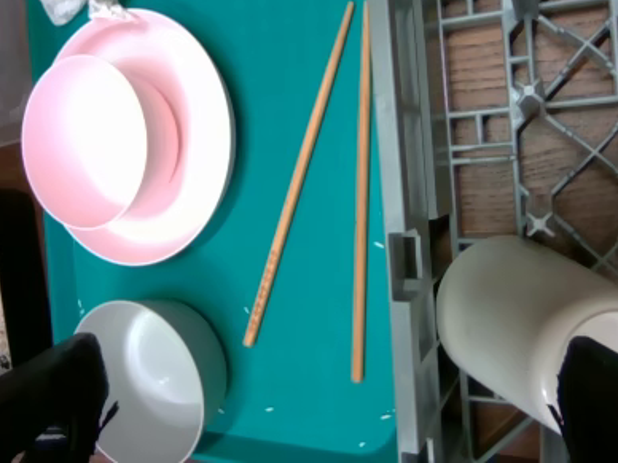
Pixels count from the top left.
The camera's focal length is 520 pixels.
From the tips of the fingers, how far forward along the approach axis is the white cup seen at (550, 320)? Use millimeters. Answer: roughly 74 millimeters
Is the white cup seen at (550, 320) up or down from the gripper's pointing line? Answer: down
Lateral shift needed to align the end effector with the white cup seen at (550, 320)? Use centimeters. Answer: 7.8 centimeters right
